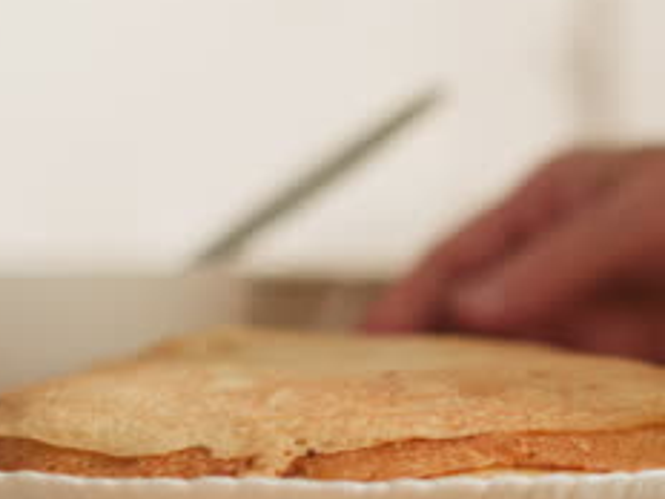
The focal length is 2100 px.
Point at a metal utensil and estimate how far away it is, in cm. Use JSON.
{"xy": [316, 179], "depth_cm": 72.5}
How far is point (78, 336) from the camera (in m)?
0.655
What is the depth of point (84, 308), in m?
0.656
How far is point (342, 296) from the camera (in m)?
0.714
